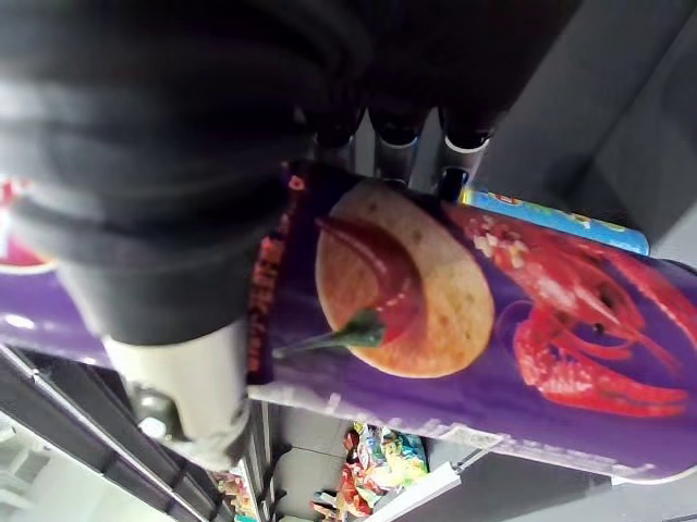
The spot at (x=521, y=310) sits 9.2cm from the camera.
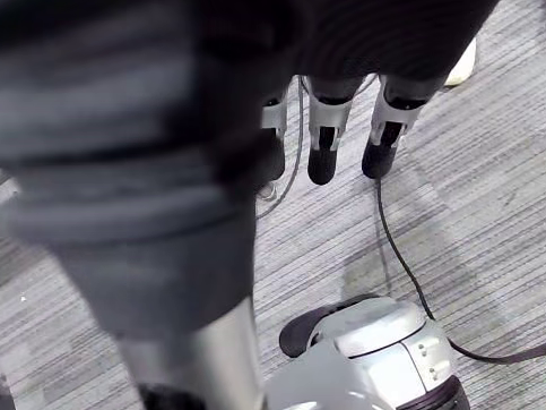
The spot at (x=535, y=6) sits 61.0cm from the camera.
